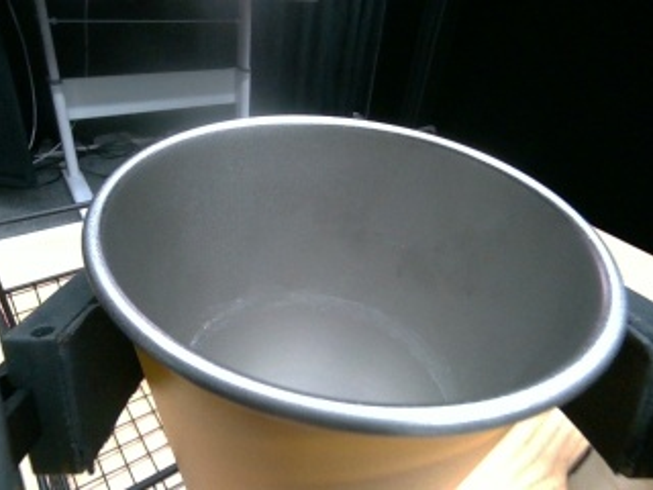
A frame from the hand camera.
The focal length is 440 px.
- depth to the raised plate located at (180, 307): Not in the image.
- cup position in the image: (343, 254)
